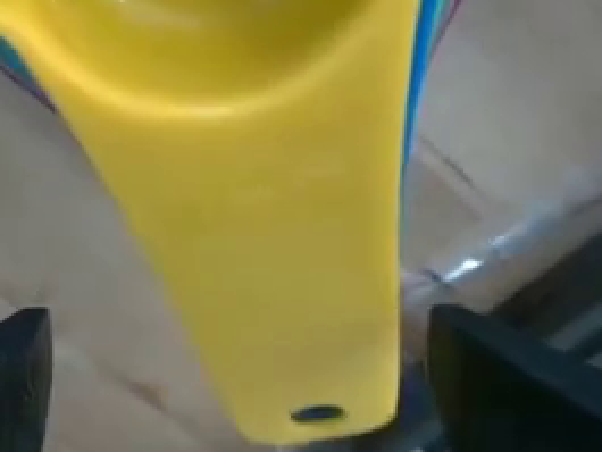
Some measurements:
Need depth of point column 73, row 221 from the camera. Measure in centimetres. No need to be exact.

~19 cm

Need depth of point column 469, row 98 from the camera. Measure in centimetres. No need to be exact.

~18 cm

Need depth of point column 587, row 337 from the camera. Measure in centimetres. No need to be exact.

~20 cm

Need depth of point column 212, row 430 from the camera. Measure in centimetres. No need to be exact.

~23 cm

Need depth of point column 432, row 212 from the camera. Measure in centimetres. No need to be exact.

~20 cm

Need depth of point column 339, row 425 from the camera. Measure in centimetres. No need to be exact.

~15 cm

